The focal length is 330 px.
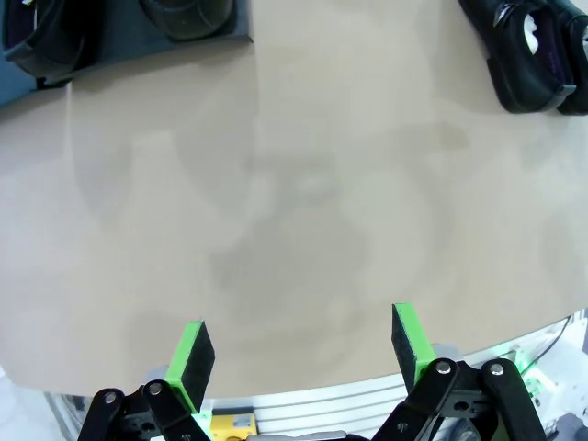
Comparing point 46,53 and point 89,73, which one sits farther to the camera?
point 89,73

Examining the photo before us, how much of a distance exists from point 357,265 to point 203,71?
0.266m

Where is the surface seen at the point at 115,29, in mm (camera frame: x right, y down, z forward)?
(-174, -189, 247)

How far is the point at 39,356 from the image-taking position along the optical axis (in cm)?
34.0

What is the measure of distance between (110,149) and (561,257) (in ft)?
1.992

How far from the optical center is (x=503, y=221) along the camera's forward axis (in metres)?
0.360

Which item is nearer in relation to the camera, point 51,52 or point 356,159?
point 51,52

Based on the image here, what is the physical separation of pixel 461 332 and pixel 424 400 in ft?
1.155

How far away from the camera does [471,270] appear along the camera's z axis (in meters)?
0.364

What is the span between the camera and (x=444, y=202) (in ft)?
1.152

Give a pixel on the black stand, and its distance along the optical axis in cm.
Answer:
[111, 38], 24.8 cm

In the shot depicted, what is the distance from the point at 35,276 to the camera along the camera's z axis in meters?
0.328

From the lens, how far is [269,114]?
328 millimetres

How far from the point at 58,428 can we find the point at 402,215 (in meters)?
1.899

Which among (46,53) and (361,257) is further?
(361,257)

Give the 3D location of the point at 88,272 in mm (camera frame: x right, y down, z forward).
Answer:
(-241, 53, 334)

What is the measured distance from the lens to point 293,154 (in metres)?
0.335

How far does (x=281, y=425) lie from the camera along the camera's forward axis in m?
0.521
